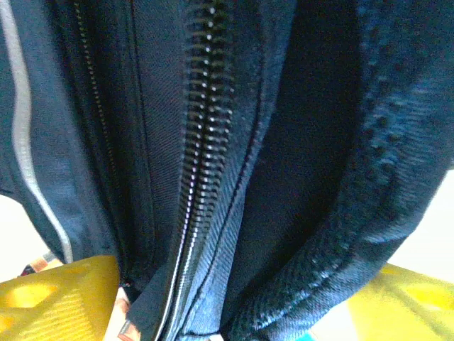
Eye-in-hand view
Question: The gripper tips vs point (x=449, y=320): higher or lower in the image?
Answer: higher

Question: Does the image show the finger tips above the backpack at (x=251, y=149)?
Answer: no

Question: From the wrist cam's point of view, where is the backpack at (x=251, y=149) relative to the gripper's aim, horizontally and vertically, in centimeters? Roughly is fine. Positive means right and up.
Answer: [1, 5]

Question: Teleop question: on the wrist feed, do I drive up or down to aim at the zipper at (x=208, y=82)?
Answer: up

